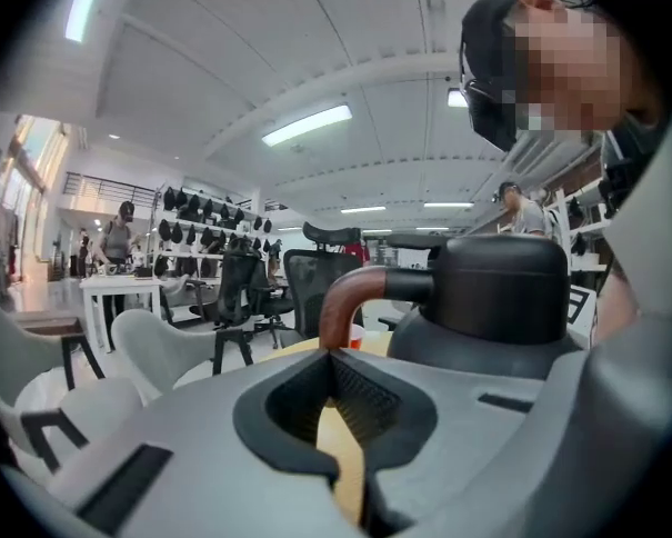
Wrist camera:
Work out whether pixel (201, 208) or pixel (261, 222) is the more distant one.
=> Pixel (261, 222)
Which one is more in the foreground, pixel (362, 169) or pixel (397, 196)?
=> Pixel (362, 169)
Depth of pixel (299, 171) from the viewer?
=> About 3.26 meters
